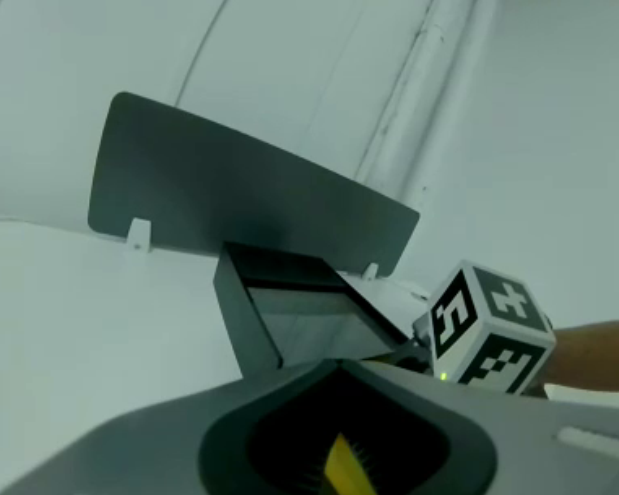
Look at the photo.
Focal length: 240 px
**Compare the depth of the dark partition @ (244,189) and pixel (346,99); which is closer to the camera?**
It looks like the dark partition @ (244,189) is nearer.

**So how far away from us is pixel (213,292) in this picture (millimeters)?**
Around 389 millimeters.

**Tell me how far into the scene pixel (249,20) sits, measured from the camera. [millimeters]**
Somewhere near 411 millimeters.

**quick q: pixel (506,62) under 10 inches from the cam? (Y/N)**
N

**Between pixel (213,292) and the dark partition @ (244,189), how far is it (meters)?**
Around 0.199 meters, point to point.

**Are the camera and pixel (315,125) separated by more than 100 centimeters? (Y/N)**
N

